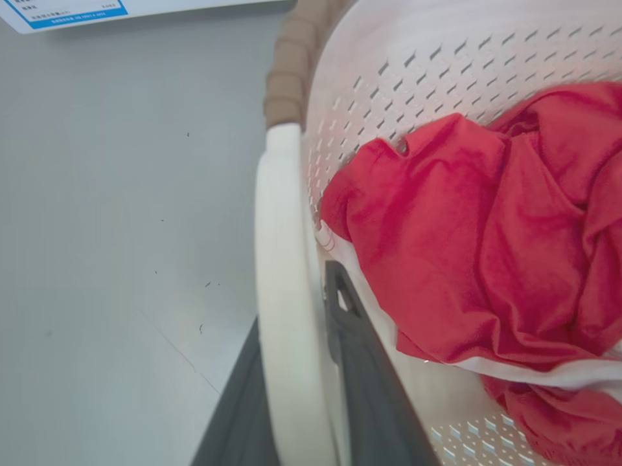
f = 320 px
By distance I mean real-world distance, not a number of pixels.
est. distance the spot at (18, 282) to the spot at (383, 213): 233 mm
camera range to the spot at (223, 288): 211 mm
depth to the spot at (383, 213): 188 mm
